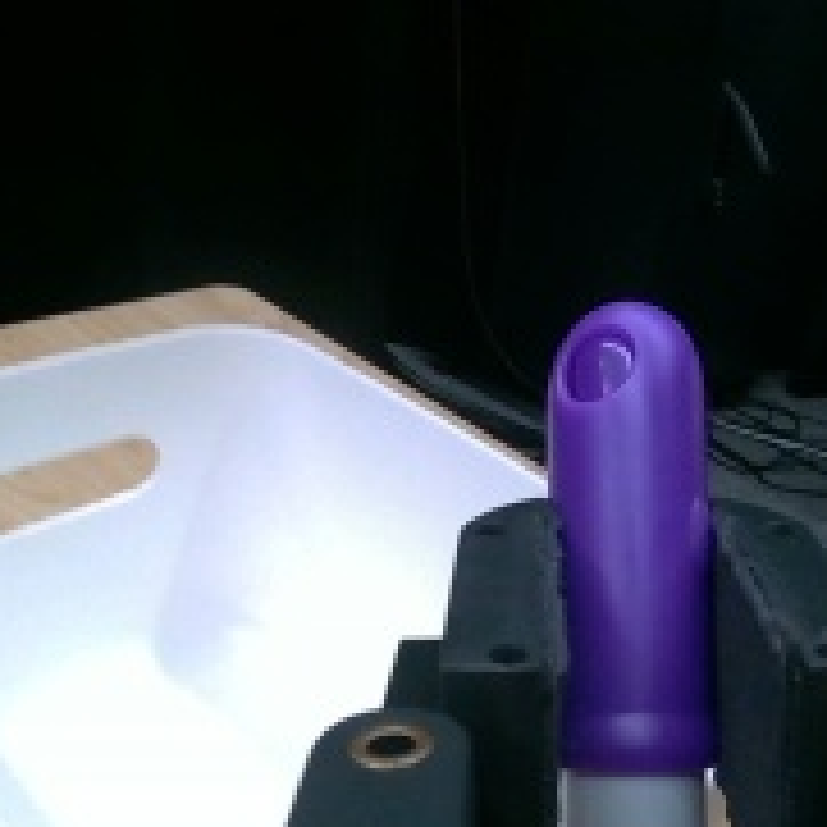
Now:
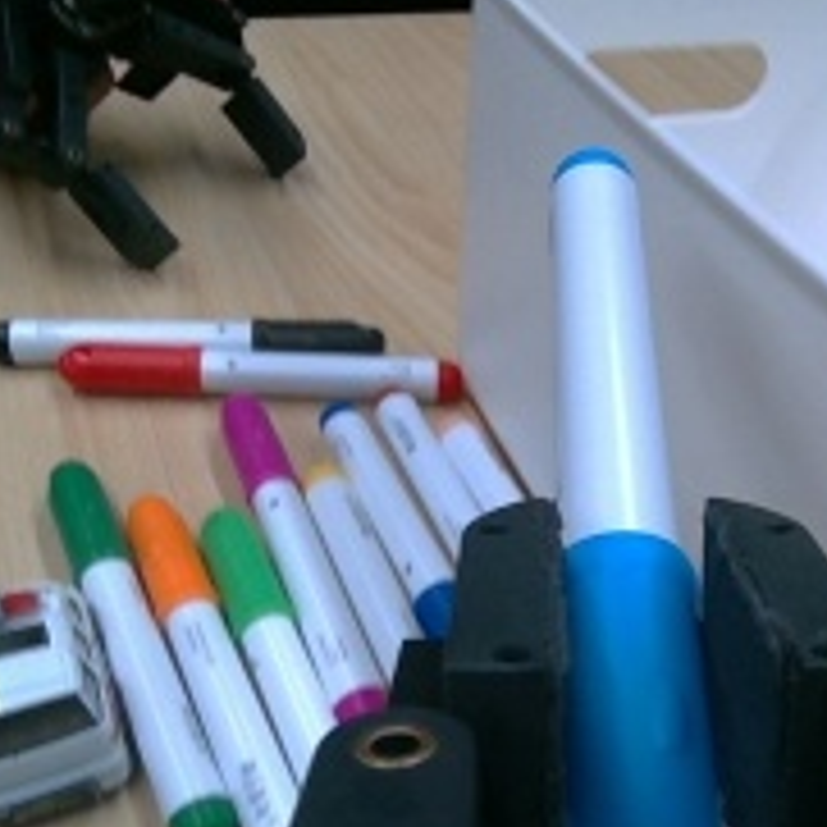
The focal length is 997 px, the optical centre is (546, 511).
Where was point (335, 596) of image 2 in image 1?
out of view
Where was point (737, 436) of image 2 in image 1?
out of view
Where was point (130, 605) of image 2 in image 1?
out of view
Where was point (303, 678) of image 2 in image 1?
out of view
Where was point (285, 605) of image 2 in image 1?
out of view
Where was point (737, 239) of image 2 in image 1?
out of view
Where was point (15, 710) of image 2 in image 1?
out of view
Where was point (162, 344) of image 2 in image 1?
out of view
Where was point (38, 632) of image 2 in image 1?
out of view
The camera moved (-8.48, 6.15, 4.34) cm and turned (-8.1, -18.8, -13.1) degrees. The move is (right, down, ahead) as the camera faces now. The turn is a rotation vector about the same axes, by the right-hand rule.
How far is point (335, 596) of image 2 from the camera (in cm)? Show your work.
Match in image 1: out of view, so can't triangulate
Estimated depth: about 27.6 cm
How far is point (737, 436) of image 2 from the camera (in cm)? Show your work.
Match in image 1: out of view, so can't triangulate
Estimated depth: about 20.5 cm
